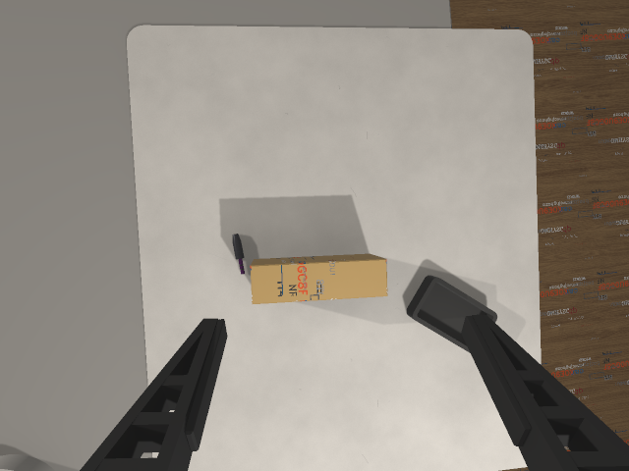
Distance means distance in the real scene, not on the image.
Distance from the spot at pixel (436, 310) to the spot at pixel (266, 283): 168 millimeters
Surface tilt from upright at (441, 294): 89°
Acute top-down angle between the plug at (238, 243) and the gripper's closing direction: 80°
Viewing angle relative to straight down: 7°
